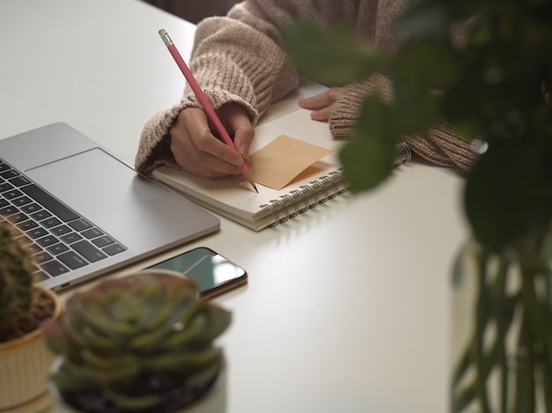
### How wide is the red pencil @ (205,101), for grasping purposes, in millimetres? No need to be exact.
7mm.

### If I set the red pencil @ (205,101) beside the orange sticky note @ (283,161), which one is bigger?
The red pencil.

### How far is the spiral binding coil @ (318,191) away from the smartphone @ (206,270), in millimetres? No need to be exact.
150mm.

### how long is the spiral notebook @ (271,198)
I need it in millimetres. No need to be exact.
195mm.

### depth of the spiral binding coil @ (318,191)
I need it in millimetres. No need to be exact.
1122mm.

